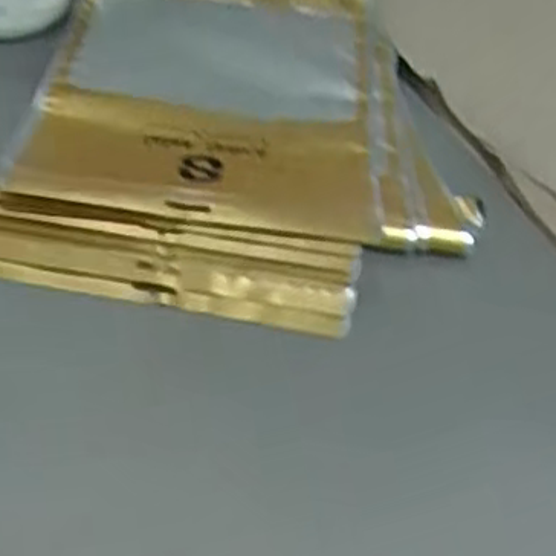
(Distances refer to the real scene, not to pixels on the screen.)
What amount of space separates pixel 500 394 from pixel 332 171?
0.20 m

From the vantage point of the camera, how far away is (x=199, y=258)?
57.1cm

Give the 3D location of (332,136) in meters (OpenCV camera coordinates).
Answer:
(0.039, -0.102, 0.683)

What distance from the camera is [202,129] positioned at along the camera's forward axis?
65.9 centimetres

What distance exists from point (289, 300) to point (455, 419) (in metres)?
0.14

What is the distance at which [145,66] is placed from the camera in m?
0.80

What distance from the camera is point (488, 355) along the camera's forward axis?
0.60m

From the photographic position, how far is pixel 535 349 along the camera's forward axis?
0.60 meters

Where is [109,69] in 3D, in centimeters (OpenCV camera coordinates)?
(-14.4, -17.4, 78.2)

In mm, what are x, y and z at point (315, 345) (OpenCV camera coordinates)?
(24, 45, 578)

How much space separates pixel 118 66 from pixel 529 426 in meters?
0.45

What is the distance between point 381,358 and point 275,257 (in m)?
0.10

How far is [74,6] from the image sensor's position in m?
0.77

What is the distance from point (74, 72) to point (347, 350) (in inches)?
13.60

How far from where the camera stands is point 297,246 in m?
0.57

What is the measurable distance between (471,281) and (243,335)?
16.3 cm

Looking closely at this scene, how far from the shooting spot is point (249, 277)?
573 millimetres

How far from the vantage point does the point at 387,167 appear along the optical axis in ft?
2.23
